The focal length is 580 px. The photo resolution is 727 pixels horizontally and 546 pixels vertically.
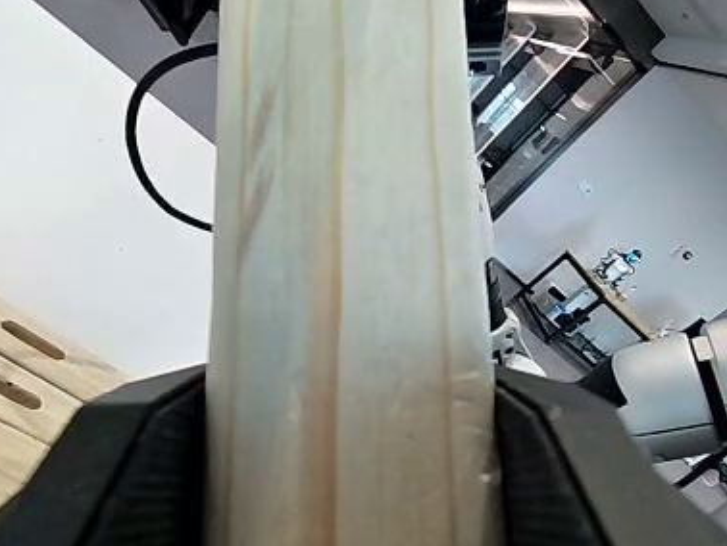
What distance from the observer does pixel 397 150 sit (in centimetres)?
9.3

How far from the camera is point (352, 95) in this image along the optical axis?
0.312 feet

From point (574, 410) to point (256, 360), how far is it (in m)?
0.04

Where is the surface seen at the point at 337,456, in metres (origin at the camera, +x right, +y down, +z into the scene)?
(-0.004, 0.025, 0.076)

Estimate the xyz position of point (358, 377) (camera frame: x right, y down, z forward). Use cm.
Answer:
(-0.1, 1.5, 8.0)

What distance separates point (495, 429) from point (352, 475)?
0.02m

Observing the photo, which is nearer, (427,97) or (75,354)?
(427,97)

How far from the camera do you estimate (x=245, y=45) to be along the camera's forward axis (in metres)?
0.10

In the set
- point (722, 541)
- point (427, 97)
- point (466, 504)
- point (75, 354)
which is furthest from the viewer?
point (75, 354)

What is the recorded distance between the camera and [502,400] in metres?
0.08

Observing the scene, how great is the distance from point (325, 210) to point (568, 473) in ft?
0.16

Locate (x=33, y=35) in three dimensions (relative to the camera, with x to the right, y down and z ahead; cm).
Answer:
(-32.2, -22.9, 59.0)

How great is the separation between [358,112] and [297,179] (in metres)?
0.01

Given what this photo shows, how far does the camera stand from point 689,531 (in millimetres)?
54

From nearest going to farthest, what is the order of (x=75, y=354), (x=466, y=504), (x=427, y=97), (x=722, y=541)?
(x=722, y=541) < (x=466, y=504) < (x=427, y=97) < (x=75, y=354)

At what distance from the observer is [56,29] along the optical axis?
64.1 cm

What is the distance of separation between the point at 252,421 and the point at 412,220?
38mm

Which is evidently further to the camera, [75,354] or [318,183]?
[75,354]

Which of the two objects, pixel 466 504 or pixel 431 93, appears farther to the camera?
pixel 431 93

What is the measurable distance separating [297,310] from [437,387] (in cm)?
2.3

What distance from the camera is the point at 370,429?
78mm

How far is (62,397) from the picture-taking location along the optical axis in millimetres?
270

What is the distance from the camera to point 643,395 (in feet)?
1.17
